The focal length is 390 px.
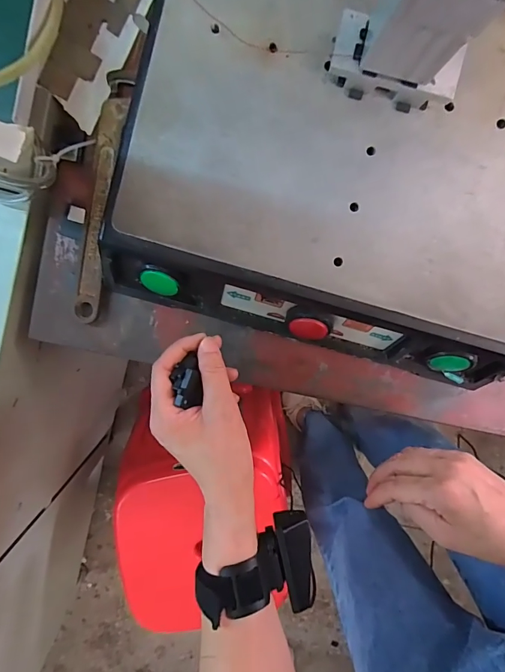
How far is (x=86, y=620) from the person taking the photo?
42.06 inches

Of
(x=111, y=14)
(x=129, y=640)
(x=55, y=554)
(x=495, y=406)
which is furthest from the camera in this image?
(x=129, y=640)

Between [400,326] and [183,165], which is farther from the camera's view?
[400,326]

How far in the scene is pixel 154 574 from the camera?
64.0 cm

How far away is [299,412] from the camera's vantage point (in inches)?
40.95

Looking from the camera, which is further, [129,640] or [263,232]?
[129,640]

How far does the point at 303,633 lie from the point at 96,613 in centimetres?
58.5

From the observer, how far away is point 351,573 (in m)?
0.578

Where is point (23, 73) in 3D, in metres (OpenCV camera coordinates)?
(-0.177, -0.202, 0.304)

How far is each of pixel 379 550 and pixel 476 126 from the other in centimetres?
56.3

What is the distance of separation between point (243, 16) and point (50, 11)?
15.9 centimetres

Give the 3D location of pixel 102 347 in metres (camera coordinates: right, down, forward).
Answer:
(-0.150, 0.012, 0.396)

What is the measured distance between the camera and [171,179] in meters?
0.306

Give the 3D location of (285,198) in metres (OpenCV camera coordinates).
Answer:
(0.027, -0.110, 0.316)

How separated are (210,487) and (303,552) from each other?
0.311 feet

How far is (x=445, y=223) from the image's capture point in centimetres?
32.2

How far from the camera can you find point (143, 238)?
312 mm

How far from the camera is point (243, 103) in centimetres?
30.5

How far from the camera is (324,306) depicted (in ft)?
1.115

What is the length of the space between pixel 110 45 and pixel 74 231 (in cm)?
17.5

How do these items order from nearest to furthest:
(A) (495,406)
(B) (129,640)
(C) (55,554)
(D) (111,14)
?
1. (D) (111,14)
2. (A) (495,406)
3. (C) (55,554)
4. (B) (129,640)

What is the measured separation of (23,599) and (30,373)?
1.349 ft

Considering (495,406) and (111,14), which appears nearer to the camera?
(111,14)
